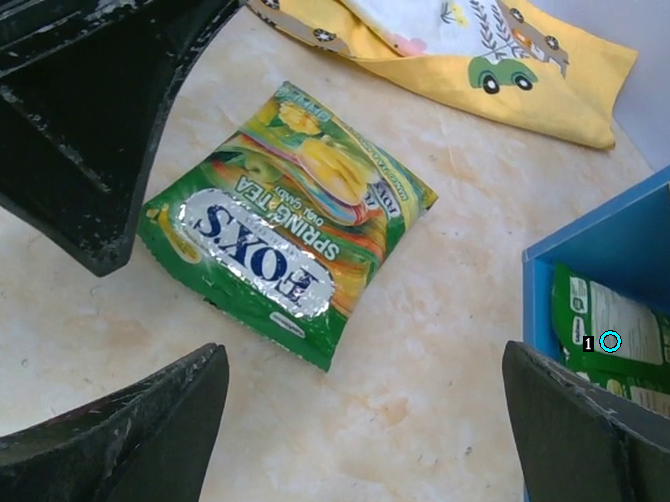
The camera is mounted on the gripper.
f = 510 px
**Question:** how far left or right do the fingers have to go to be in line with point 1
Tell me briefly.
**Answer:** Probably 7.0 inches right.

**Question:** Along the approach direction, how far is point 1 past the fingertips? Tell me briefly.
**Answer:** Roughly 5.2 inches ahead of the tips.

